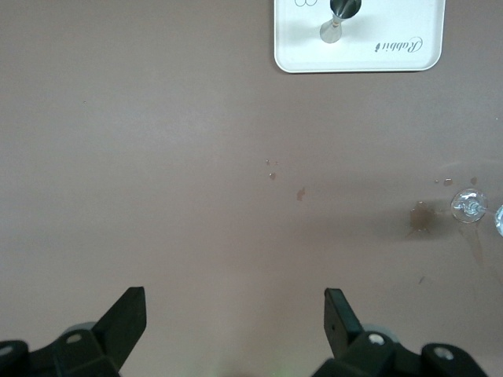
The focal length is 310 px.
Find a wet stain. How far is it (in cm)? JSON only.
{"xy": [421, 215], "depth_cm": 61.5}
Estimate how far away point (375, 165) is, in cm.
60.3
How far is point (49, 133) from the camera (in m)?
0.617
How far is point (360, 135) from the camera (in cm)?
59.6
